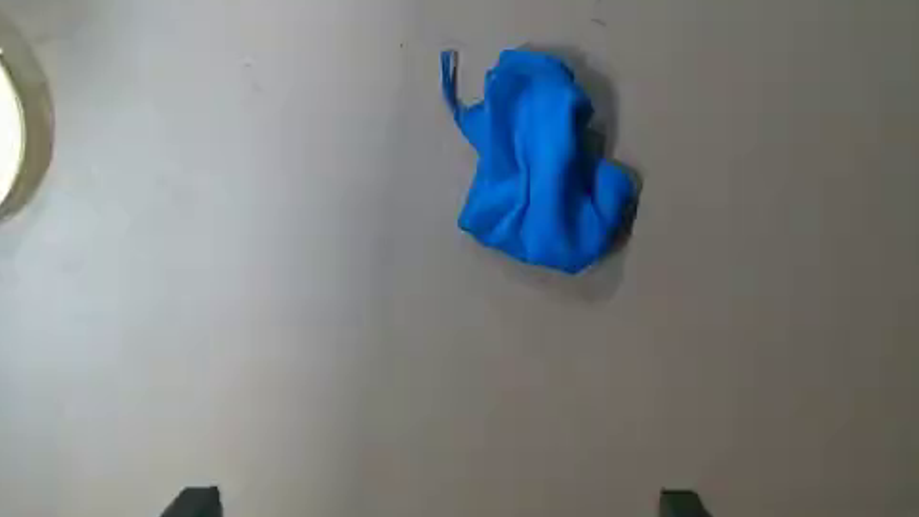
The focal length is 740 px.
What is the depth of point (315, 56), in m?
0.543
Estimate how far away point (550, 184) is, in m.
0.512
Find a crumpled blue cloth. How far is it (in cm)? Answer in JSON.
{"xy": [542, 168], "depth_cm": 51.2}
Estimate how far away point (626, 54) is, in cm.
53.6
